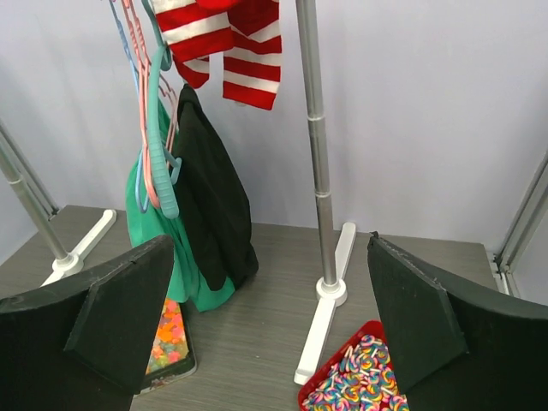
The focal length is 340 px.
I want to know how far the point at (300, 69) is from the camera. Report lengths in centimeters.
about 57.3 centimeters

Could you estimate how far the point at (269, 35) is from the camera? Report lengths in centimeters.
about 35.8 centimeters

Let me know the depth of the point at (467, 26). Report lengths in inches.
about 18.6 inches

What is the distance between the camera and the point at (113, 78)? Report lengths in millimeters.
about 670 millimeters

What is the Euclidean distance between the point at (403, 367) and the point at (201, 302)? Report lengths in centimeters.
about 55.2 centimeters

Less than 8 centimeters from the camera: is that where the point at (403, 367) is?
no

